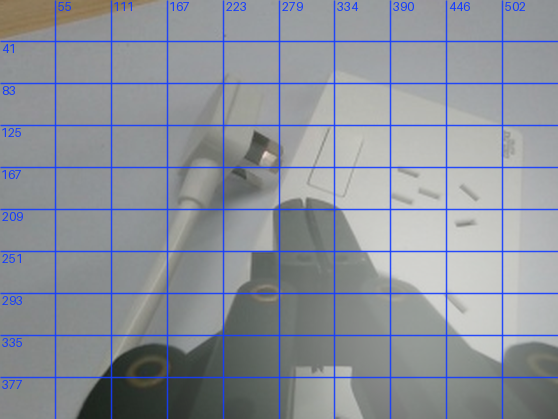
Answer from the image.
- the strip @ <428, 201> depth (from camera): 14 cm.
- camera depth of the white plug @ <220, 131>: 13 cm.
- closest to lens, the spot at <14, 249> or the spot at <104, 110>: The spot at <14, 249>.
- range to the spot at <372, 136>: 15 cm.
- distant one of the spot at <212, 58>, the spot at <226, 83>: The spot at <212, 58>.
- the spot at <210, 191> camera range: 13 cm.
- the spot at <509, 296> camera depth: 12 cm.
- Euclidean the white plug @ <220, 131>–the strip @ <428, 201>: 8 cm.
